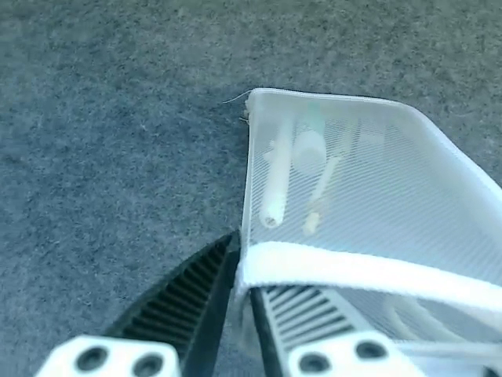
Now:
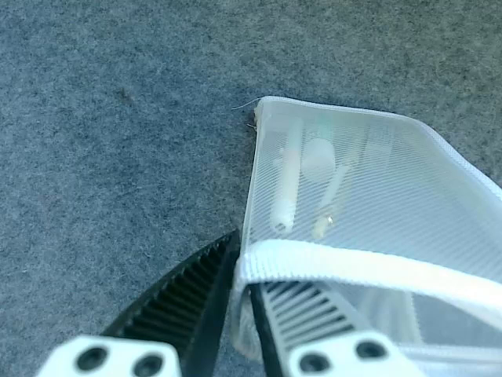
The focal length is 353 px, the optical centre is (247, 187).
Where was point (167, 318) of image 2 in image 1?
on the gripper
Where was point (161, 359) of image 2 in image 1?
on the gripper
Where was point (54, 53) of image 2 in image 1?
out of view
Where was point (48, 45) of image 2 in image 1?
out of view
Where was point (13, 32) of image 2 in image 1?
out of view
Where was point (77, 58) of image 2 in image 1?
out of view
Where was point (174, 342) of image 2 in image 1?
on the gripper
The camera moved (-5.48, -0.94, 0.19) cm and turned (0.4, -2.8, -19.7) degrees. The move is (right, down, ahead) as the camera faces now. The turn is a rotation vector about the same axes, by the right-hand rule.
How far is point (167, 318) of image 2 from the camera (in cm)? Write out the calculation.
Match in image 1: it moves with the camera, so can't triangulate
Depth ≈ 8.8 cm
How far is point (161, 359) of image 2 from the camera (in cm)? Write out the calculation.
Match in image 1: it moves with the camera, so can't triangulate
Depth ≈ 7.2 cm
